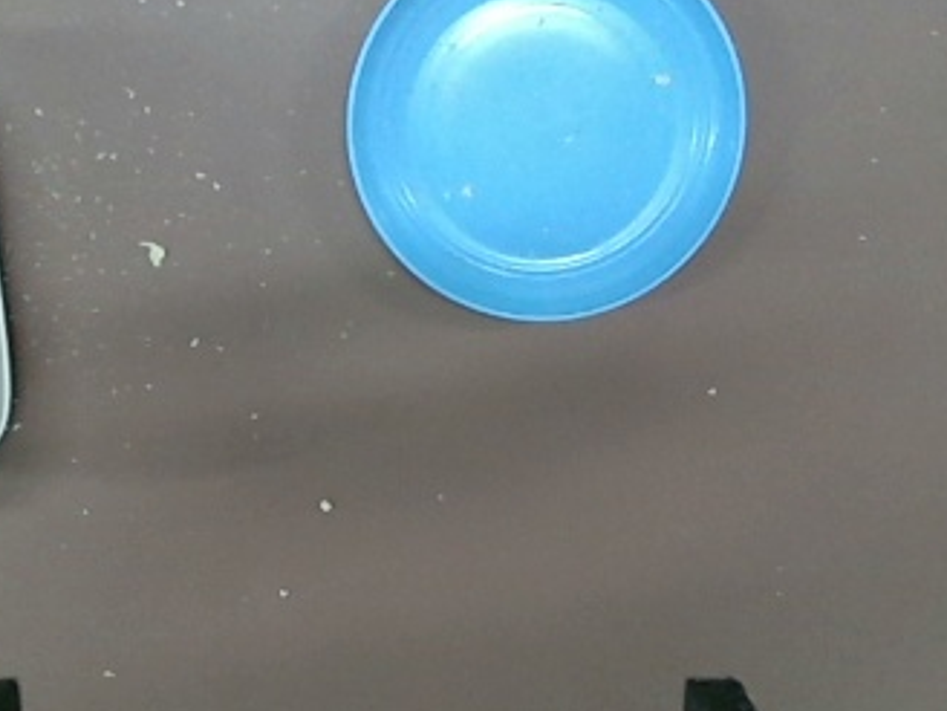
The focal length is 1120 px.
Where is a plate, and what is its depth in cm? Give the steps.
Location: (550, 91)
Edge pixels: (347, 121), (746, 121)
Size in pixels = 746 - 347 = 399 px
Real size ~ 19.8 cm
Distance = focal length * real size / size in pixels = 1120 * 19.8 / 399 = 55.6 cm
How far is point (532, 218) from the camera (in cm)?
58.3
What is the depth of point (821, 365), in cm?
61.1
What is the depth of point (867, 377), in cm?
61.3
